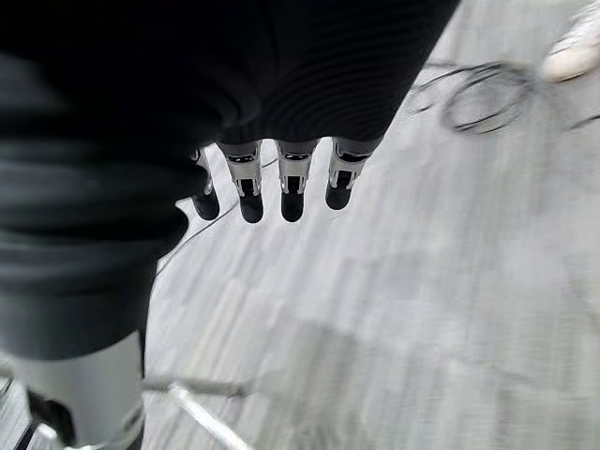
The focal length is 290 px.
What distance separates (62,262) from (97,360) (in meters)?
0.026

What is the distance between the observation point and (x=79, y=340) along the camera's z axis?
61 millimetres

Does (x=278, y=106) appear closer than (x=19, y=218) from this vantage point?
No

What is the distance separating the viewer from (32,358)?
60 millimetres

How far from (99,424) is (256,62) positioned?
94 mm

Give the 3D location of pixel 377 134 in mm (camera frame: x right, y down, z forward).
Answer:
(31, -36, 101)

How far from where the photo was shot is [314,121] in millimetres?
84

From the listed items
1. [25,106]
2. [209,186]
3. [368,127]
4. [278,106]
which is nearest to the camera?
[25,106]

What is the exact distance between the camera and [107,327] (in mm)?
63

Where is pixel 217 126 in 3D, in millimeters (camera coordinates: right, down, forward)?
(-15, -25, 66)

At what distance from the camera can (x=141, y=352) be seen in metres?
0.083

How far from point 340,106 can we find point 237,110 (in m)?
0.029

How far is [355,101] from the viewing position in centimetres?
7.9

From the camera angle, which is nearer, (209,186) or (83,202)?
(83,202)

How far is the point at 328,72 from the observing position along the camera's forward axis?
0.069 m

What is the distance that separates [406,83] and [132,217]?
3.02 inches

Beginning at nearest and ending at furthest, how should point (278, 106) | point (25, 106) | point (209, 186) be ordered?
point (25, 106) → point (278, 106) → point (209, 186)

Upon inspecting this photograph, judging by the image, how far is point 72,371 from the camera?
6.4 centimetres

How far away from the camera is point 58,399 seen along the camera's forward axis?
6.6cm

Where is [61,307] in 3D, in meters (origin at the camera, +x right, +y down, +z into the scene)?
(-0.042, 0.013, 0.056)

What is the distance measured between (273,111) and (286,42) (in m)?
0.018
